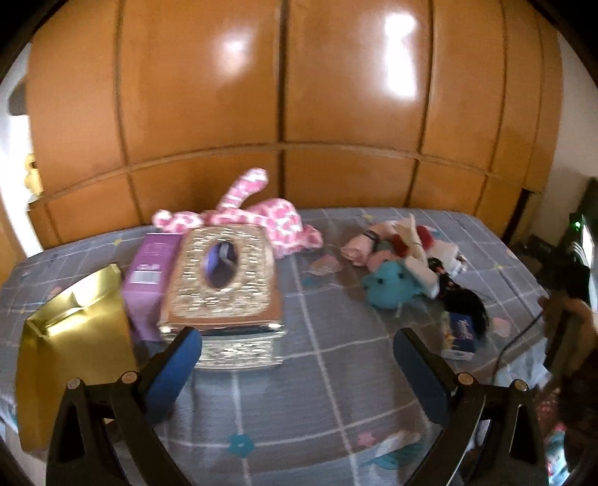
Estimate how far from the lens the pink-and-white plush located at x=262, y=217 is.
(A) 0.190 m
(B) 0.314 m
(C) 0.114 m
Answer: (B)
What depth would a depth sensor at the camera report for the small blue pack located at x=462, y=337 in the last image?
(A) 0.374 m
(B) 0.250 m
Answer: (B)
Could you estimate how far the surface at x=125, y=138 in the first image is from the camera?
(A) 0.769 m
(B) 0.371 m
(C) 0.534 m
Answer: (B)
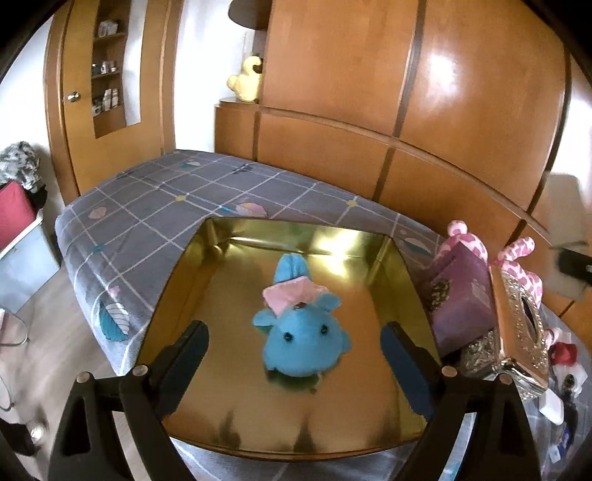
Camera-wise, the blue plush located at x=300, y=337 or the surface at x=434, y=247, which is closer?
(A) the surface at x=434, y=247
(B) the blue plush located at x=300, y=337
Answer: (B)
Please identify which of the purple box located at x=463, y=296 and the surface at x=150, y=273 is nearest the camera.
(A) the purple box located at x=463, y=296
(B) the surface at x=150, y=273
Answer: (A)
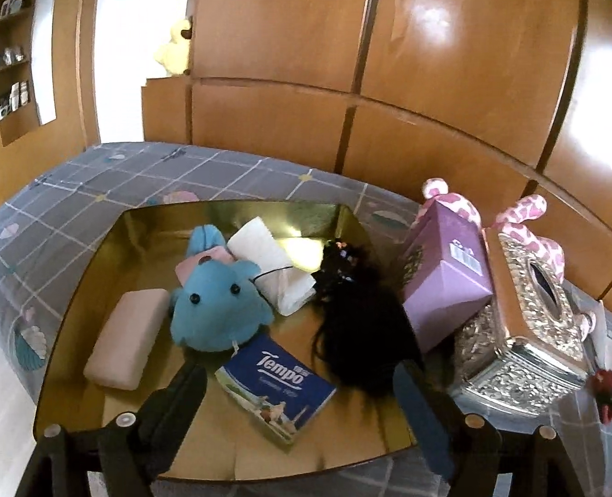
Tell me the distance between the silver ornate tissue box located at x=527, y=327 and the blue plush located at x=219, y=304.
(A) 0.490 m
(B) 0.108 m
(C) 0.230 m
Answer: (C)
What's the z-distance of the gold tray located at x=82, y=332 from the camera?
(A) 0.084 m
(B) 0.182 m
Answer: (B)
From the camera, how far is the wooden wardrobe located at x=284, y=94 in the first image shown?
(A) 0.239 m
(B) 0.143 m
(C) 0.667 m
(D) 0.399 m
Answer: (D)
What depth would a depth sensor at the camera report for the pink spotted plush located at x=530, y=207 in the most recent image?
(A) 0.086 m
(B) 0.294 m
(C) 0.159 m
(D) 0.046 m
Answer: (B)
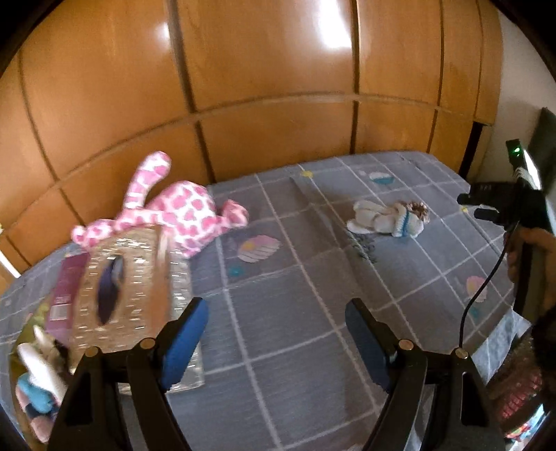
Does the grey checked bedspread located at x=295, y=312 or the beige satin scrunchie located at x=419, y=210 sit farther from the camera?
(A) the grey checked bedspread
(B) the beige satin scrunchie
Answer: (B)
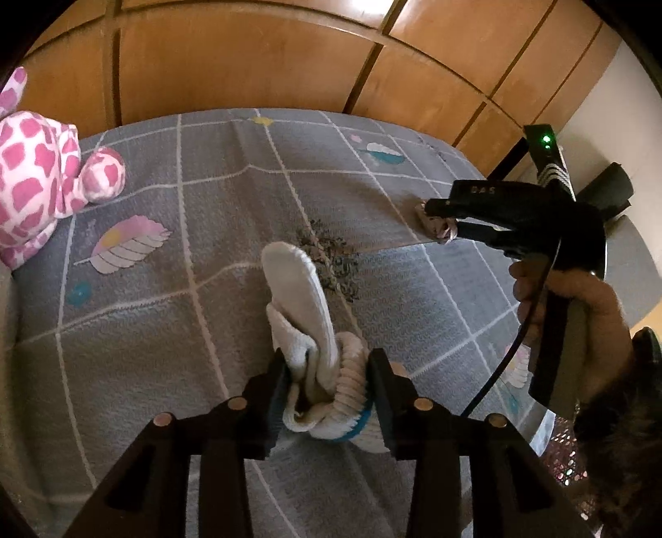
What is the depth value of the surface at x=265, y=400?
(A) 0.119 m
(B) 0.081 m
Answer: (B)
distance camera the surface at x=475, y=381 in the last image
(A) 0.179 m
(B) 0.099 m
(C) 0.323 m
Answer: (A)
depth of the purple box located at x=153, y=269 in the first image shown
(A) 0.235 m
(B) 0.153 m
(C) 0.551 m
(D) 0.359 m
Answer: (A)
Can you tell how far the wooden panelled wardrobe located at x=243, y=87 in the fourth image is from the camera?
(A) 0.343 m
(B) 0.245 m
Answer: (A)
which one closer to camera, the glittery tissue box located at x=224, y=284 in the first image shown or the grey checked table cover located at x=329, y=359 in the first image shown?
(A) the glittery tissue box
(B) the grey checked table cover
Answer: (A)
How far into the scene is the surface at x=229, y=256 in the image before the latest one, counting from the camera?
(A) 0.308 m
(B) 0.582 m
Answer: (A)
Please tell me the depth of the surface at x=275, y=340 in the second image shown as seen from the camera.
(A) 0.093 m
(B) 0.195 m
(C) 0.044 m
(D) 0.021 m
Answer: (B)
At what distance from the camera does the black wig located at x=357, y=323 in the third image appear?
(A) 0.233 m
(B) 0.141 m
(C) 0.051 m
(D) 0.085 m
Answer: (A)
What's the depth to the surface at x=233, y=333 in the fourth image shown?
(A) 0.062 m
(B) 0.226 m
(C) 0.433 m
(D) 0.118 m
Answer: (B)
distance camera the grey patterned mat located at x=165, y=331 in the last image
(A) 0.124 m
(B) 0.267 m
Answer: (A)
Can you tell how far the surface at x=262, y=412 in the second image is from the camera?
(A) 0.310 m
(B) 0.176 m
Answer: (B)
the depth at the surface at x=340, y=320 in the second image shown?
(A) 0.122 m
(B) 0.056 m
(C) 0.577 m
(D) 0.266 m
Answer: (D)
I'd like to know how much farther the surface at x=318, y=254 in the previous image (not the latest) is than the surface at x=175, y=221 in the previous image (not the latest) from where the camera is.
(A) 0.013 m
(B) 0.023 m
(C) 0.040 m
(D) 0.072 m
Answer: (D)
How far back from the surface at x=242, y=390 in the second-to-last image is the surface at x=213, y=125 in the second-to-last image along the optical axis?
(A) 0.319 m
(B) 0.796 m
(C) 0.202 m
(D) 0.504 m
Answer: (C)
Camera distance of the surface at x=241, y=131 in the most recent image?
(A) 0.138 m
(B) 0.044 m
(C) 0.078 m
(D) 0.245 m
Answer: (D)
